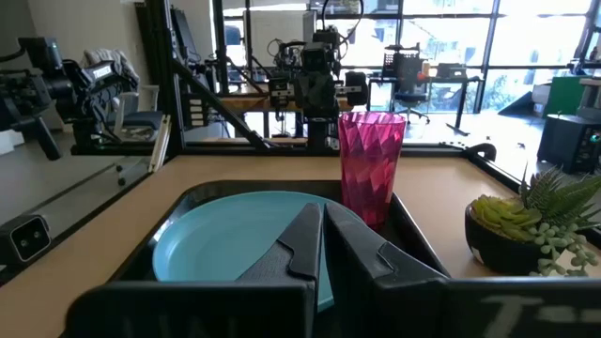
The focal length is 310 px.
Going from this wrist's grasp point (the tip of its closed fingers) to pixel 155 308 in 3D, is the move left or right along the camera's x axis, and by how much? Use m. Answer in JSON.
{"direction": "left", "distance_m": 0.027}

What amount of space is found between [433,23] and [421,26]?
0.535 feet

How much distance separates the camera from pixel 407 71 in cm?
454.1

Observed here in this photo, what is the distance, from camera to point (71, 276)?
0.371 meters

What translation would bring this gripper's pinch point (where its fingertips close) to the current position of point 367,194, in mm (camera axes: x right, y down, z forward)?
(82, 17, 309)

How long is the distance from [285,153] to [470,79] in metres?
4.629

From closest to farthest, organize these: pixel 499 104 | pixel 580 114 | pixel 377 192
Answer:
pixel 377 192 < pixel 580 114 < pixel 499 104

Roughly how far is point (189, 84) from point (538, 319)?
31.00 inches

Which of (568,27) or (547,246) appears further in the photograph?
(568,27)

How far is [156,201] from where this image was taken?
0.547 meters

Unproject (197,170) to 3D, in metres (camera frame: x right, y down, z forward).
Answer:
(-0.232, 0.004, 0.694)

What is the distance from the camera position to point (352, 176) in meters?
0.415

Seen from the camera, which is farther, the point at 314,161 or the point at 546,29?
the point at 546,29

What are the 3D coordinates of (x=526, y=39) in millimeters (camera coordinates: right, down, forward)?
(3114, -1767, 4146)

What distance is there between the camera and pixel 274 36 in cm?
346.2

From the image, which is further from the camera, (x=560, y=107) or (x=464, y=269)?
(x=560, y=107)

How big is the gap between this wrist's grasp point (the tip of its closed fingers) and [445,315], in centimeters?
7.3

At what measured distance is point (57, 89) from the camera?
66.0 cm

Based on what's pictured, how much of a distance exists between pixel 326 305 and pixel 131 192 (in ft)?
1.537

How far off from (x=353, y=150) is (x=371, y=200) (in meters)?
0.076

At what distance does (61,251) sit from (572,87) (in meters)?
5.211

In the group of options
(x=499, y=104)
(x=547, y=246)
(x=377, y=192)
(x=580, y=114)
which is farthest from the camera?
(x=499, y=104)

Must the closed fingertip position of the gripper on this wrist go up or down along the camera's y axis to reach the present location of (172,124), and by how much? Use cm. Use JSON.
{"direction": "up", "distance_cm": 13.1}

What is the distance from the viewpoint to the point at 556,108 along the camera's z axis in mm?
4030

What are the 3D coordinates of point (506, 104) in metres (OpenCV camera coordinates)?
(3.086, -0.952, 4.508)

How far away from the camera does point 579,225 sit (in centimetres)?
32.0

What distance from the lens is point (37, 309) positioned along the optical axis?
1.071 ft
